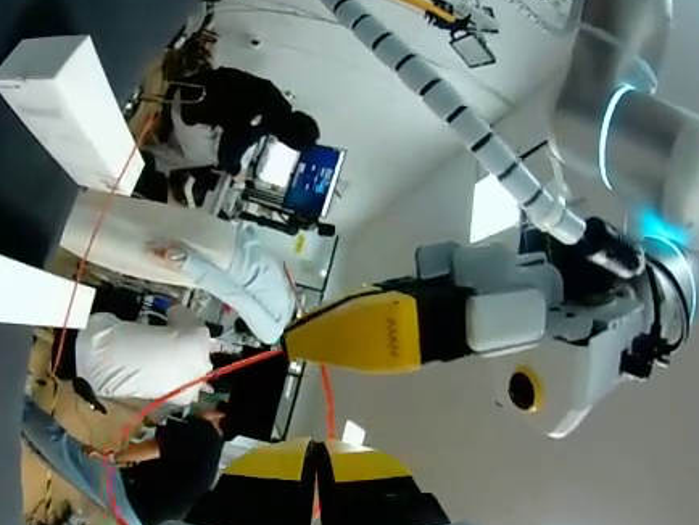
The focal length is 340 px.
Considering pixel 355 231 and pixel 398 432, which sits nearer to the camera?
pixel 398 432

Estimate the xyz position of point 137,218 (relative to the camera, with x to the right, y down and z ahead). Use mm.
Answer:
(-723, -169, 1004)

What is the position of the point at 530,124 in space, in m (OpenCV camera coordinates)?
(1.457, -1.118, 2.279)

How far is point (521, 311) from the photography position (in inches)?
4.36

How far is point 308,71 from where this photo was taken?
2.671 metres

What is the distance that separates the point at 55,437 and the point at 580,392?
1.736 metres

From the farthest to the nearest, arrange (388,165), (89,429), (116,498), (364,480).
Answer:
1. (388,165)
2. (89,429)
3. (116,498)
4. (364,480)

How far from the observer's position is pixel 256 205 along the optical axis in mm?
3484

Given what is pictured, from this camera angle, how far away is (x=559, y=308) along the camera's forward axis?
0.455 feet

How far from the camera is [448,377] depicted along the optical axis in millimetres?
2389

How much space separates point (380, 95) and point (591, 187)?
1.996 meters

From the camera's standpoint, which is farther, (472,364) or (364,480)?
(472,364)

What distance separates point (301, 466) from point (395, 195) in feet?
15.525

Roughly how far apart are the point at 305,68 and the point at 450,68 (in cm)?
122.8

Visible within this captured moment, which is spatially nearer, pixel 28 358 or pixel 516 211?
pixel 28 358

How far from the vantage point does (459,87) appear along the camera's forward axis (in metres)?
2.500

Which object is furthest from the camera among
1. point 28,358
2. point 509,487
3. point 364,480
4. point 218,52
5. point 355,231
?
point 355,231

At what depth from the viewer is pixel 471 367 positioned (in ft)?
7.164

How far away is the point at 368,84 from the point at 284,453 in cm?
312.4

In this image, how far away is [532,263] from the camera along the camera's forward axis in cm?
13.9

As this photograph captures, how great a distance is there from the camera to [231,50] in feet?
8.042

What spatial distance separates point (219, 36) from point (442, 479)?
12.641 feet

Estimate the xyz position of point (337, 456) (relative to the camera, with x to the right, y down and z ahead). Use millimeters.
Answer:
(-2, 54, 83)
